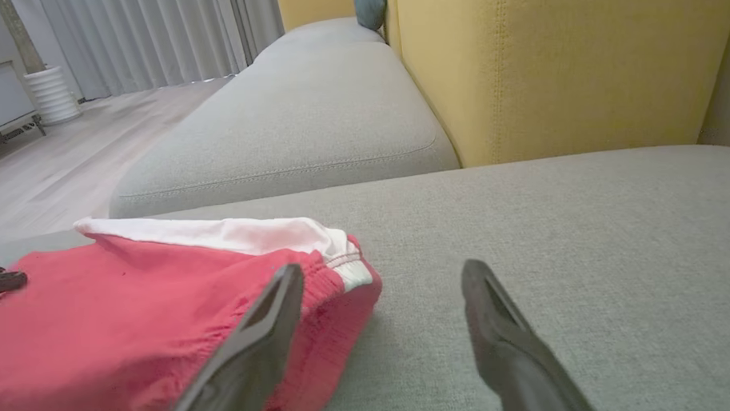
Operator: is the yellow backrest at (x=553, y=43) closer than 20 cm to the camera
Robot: nope
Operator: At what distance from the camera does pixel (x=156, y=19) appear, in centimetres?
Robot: 350.5 cm
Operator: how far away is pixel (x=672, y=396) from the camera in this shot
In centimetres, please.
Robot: 16.1 cm
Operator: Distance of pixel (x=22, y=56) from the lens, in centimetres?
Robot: 291.0 cm
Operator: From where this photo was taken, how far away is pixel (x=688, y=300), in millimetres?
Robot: 205 mm
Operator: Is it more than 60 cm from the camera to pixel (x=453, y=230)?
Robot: nope
